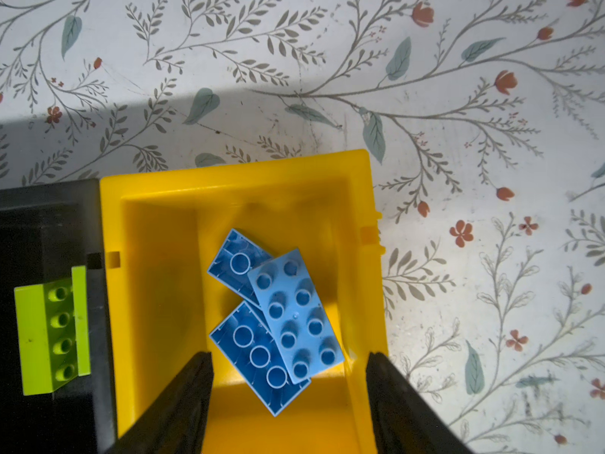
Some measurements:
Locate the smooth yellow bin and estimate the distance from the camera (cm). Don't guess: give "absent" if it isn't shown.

x=235, y=177, 11 cm

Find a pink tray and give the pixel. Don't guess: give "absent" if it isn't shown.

absent

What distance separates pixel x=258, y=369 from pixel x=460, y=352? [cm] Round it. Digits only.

14

